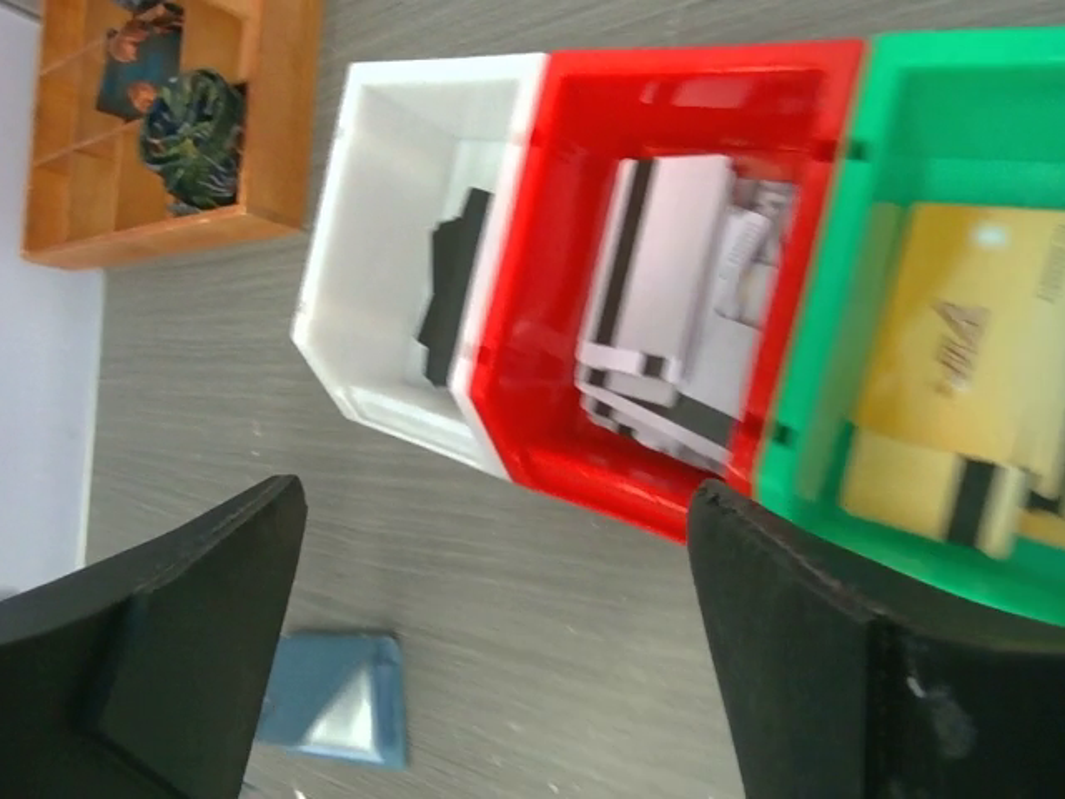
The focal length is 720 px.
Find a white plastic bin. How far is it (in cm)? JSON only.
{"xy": [436, 115], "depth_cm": 36.3}
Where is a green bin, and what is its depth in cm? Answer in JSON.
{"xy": [1039, 117], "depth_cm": 21.5}
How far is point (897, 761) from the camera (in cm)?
7.2
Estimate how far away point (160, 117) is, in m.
0.471
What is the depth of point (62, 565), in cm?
71.6
